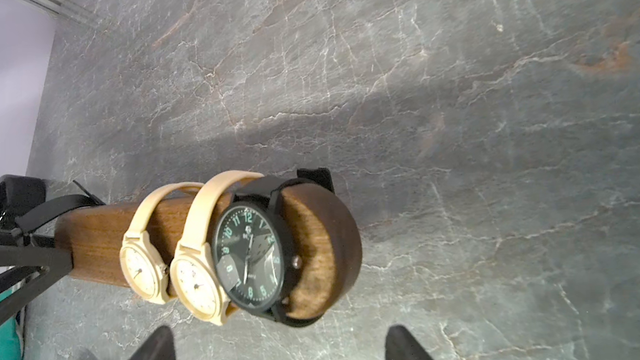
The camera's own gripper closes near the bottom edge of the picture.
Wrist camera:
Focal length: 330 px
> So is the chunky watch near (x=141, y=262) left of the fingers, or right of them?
left
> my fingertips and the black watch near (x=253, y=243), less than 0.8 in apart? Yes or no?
no
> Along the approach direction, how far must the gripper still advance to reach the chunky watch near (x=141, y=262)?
approximately 7.0 cm
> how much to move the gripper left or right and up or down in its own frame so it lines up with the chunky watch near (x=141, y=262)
7.2 cm to the left / 3.5 cm down
